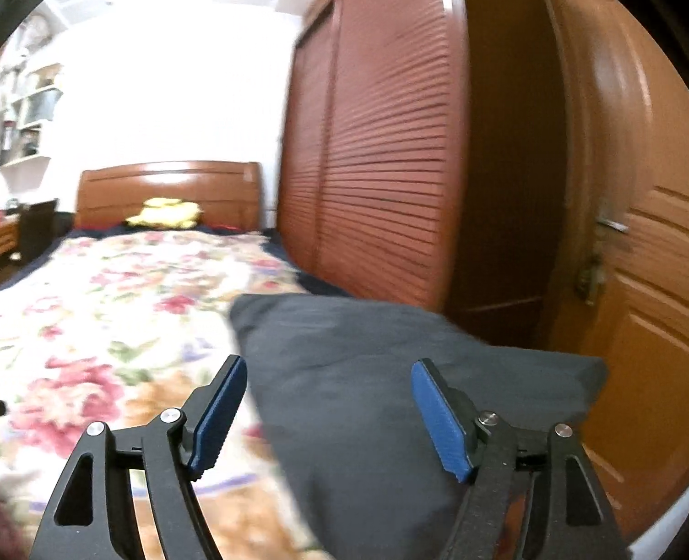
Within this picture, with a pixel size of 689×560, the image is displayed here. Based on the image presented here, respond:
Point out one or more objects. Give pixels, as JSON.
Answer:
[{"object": "wooden door", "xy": [648, 303]}, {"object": "dark grey folded garment", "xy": [382, 394]}]

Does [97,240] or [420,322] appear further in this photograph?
[97,240]

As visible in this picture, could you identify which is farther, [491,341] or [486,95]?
[491,341]

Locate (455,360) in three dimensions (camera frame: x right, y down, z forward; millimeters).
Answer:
(102, 73, 238)

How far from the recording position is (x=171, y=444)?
0.175 ft

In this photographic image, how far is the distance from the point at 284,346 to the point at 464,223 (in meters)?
0.387

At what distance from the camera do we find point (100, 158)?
4.471 ft

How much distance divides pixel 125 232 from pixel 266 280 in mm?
1290

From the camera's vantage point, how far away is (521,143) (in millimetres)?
487

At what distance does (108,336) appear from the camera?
1.600ft

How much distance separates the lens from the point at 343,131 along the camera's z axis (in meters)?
0.878

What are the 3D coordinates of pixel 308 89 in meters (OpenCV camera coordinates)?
(-0.172, -1.002, 1.228)

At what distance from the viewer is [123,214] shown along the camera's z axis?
148.8 centimetres

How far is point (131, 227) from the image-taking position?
138.1cm

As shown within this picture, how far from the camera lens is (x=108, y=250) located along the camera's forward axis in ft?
3.769

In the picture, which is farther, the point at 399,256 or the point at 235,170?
the point at 235,170

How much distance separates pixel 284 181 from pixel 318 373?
63.36 inches

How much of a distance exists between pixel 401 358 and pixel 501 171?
0.465 meters
